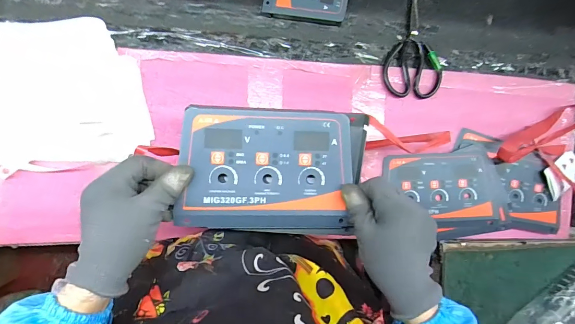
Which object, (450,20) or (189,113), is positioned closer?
(189,113)

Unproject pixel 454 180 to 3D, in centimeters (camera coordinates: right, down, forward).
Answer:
(27.7, 3.1, 55.4)

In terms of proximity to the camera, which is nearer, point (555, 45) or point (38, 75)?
point (38, 75)

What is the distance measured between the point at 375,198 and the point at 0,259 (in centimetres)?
93.8

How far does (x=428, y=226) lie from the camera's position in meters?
0.334

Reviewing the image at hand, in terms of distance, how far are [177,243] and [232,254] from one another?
113 millimetres

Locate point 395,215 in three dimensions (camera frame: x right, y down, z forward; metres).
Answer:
(0.106, 0.052, 0.328)

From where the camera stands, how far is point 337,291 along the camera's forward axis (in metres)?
0.294

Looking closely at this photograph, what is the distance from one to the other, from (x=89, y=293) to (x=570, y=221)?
756 millimetres

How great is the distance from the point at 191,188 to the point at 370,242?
191mm

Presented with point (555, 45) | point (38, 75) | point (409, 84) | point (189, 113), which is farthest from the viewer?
point (555, 45)

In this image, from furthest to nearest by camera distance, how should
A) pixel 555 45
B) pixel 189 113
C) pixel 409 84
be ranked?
pixel 555 45 > pixel 409 84 > pixel 189 113

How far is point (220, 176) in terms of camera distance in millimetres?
357

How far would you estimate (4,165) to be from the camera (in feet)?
1.519

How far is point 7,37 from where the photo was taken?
46.8 centimetres

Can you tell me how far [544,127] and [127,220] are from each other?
0.680 meters

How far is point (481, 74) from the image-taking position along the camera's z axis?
589 mm

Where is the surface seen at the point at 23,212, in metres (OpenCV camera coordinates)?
(-0.378, 0.072, 0.480)

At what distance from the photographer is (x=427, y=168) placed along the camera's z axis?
554 millimetres

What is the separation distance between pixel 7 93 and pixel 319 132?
44.0 centimetres

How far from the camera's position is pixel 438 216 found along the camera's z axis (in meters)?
0.553

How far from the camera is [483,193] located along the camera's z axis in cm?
55.7

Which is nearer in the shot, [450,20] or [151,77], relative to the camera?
[151,77]
